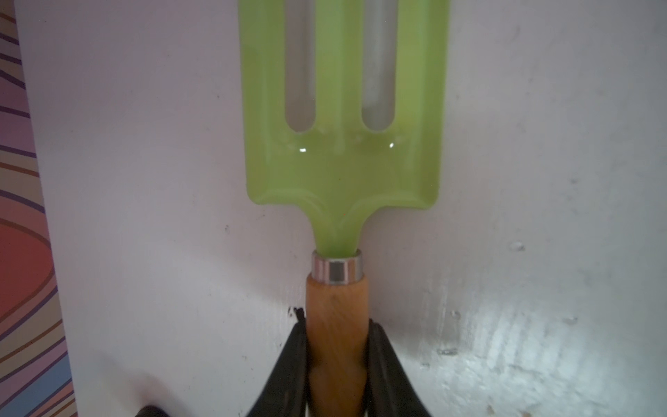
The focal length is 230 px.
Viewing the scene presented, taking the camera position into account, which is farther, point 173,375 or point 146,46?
point 173,375

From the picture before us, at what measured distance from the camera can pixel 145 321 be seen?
151 mm

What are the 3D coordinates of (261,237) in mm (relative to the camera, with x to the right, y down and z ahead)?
(-35, 15, 113)

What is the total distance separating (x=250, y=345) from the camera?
0.126 m

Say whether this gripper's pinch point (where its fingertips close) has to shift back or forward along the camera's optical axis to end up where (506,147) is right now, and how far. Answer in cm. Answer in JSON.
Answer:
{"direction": "back", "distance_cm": 1.9}

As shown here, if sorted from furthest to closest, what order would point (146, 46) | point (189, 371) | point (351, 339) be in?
point (189, 371), point (146, 46), point (351, 339)

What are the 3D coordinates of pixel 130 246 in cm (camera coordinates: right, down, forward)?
(-12.6, 2.4, 14.5)

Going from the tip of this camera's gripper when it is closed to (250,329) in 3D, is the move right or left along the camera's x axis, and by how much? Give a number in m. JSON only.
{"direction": "left", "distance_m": 0.044}

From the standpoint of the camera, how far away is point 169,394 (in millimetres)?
155

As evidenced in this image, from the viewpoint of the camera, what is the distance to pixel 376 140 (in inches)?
3.20

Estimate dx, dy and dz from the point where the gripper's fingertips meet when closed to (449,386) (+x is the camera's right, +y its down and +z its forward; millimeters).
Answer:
(48, 20, 1)

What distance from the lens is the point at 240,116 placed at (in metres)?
0.107

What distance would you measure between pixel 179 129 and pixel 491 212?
14.4cm

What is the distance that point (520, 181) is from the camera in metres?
0.077

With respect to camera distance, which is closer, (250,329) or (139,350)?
(250,329)

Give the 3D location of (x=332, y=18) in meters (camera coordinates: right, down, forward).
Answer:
(-0.001, -0.060, 0.080)

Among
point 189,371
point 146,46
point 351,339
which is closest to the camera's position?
point 351,339

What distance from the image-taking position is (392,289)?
97 mm

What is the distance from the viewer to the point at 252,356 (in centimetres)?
12.7

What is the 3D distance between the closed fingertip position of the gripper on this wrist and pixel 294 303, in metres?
0.027

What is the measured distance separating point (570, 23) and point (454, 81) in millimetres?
32

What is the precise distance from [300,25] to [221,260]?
0.356 ft

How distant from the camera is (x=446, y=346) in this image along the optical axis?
0.094m

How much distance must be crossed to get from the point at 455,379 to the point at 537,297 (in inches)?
1.75

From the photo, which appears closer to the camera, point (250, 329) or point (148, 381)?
point (250, 329)

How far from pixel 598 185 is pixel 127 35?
0.210m

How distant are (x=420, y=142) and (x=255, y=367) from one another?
0.135 metres
